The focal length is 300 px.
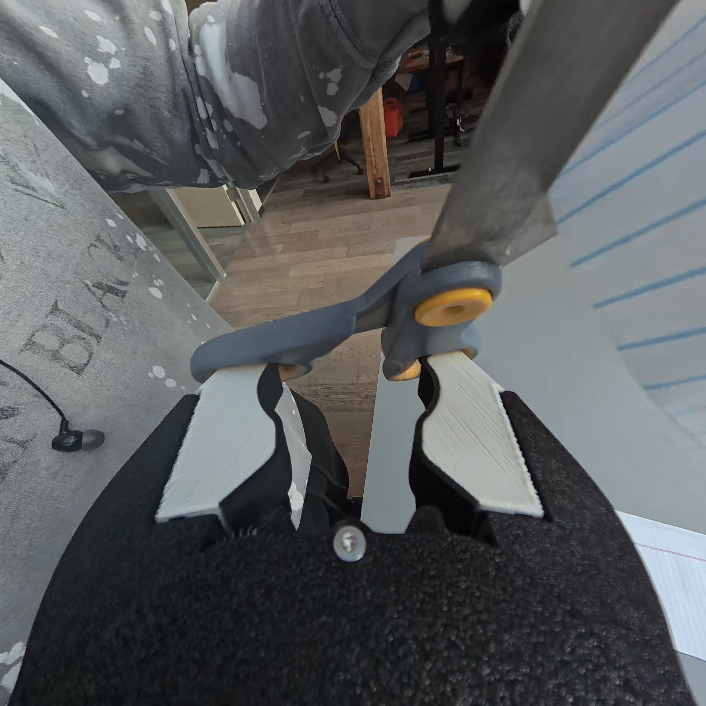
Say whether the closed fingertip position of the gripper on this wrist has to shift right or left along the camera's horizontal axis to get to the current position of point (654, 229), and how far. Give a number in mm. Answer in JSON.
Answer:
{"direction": "right", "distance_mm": 70}

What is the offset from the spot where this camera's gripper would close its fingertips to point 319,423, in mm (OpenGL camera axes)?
(-80, -183, -551)

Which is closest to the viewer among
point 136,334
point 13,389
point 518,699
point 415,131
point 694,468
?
point 518,699

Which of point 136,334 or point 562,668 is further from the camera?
point 136,334

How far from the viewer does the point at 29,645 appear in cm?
4.4

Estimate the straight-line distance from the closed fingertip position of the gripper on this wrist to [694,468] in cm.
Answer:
61.2

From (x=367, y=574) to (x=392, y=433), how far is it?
53.6 cm

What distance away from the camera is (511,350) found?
0.63m

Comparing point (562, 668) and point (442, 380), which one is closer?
point (562, 668)

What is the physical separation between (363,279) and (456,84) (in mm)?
3644

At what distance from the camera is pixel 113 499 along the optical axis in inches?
2.44

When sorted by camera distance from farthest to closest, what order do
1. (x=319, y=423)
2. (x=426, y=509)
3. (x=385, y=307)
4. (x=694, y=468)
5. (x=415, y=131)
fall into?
1. (x=415, y=131)
2. (x=319, y=423)
3. (x=694, y=468)
4. (x=385, y=307)
5. (x=426, y=509)

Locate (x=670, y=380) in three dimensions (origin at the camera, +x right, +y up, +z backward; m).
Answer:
(0.086, -0.007, -0.080)

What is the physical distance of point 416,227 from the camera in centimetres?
238.3

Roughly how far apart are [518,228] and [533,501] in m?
0.06

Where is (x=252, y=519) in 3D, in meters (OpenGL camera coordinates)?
(-0.023, -0.038, -0.068)

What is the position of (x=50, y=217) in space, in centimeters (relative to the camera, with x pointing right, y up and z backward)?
(-18.4, 8.2, -18.0)

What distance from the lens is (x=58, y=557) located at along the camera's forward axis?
0.500ft

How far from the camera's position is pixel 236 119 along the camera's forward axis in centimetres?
24.4

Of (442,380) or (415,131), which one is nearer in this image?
(442,380)

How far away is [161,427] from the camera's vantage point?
0.258ft

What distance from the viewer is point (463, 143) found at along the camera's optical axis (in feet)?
10.89

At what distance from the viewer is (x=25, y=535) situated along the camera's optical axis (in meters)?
0.14

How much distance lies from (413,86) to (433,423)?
638.2 cm

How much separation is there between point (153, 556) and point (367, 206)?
10.084ft

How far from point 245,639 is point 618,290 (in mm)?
111

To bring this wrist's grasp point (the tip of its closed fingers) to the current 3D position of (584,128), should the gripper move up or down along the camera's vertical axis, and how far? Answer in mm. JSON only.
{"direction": "up", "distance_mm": 23}
